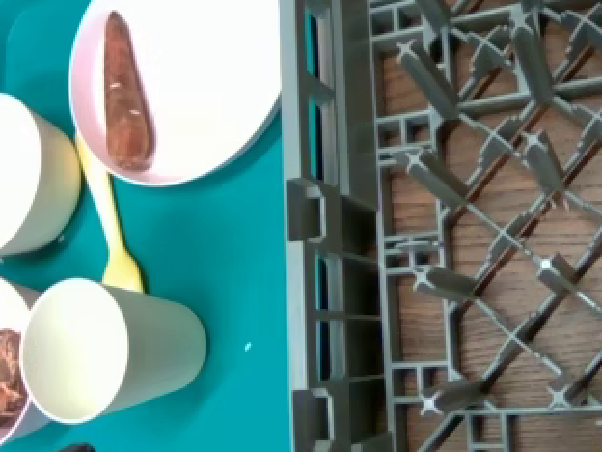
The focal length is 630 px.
Can you tell how far the surface at (435, 84) is from the camera?

31.5 centimetres.

is the surface at (253, 277) nearer to camera compared to the surface at (97, 47)
Reply YES or NO.

YES

Taking 60 centimetres as the threshold, is the surface at (531, 60) beyond it from the camera? Reply YES or NO.

NO

Depth of the surface at (247, 130) from the viewer?

The depth is 43.2 centimetres.

Tell me the distance between the camera and the surface at (284, 449).

Somewhere near 38.5 centimetres.

Is it more than 79 centimetres from the camera to the surface at (242, 441)? Reply YES or NO.

NO

